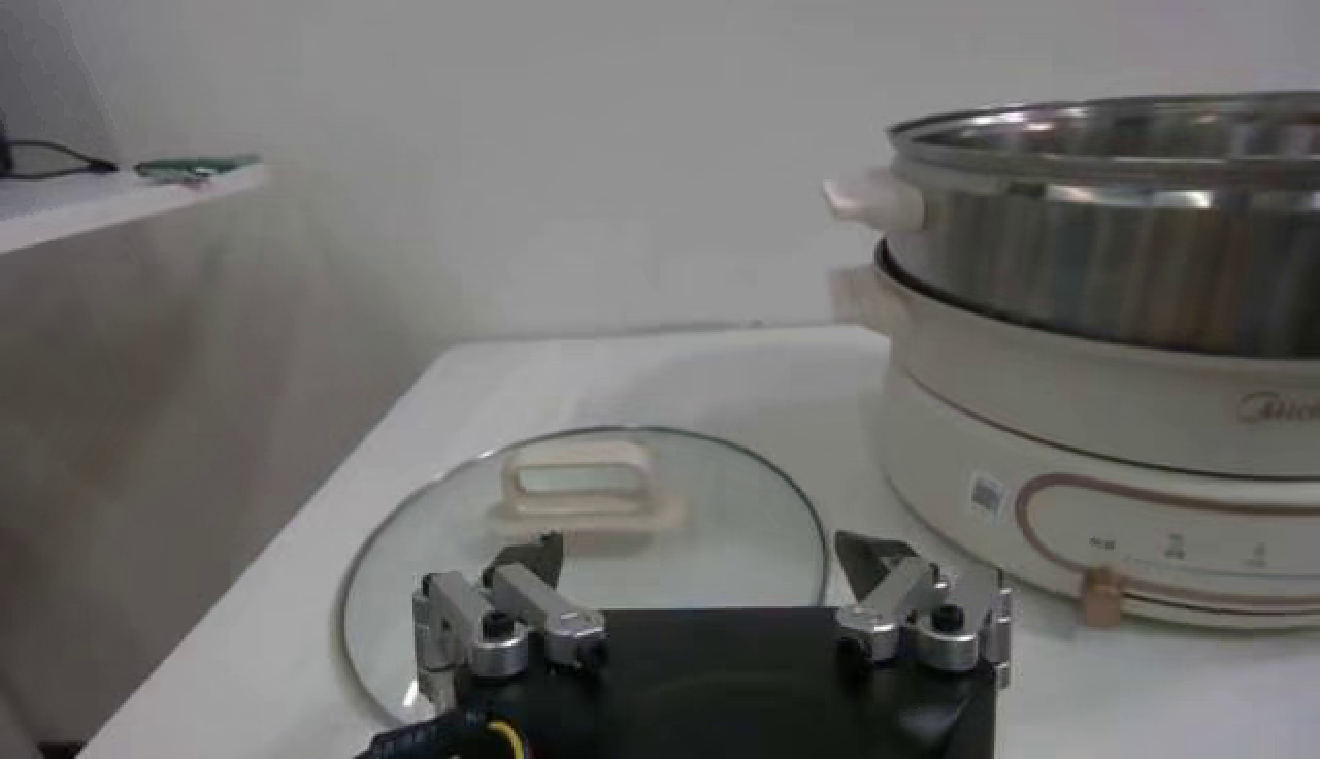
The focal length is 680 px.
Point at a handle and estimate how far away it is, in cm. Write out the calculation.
Pixel: (873, 199)
Opposite edges: (826, 200), (922, 200)
Apparent size = 922 - 826 = 96 px
True size ≈ 4.9 cm
Depth = focal length * true size / apparent size = 680 * 4.9 / 96 = 34.7 cm
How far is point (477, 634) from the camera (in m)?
0.156
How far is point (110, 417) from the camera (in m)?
0.840
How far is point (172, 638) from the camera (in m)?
1.006
